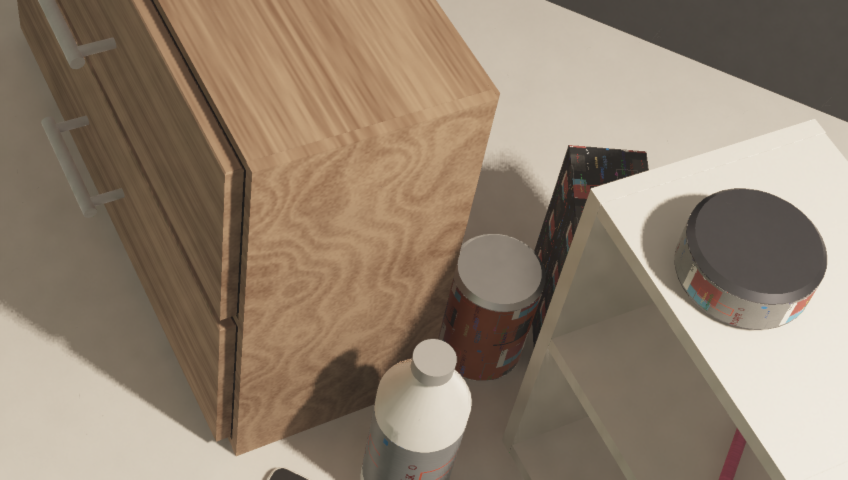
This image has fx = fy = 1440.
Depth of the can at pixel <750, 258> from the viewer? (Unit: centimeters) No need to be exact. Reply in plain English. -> In this image, the depth of the can at pixel <750, 258> is roughly 83 cm.
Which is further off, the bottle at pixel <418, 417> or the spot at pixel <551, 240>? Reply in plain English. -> As for the bottle at pixel <418, 417> and the spot at pixel <551, 240>, the farther away is the spot at pixel <551, 240>.
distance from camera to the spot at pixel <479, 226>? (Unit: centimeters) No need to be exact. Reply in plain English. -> From where the picture was taken, the spot at pixel <479, 226> is about 128 cm away.
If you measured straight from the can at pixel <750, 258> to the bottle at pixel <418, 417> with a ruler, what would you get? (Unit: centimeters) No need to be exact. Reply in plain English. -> The segment joining the can at pixel <750, 258> and the bottle at pixel <418, 417> has a length of 27 cm.
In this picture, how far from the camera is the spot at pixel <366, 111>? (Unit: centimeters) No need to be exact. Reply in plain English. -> The range from the camera to the spot at pixel <366, 111> is 88 cm.
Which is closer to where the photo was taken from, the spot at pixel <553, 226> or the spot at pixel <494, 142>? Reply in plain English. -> Between the spot at pixel <494, 142> and the spot at pixel <553, 226>, the nearer to the camera turns out to be the spot at pixel <553, 226>.
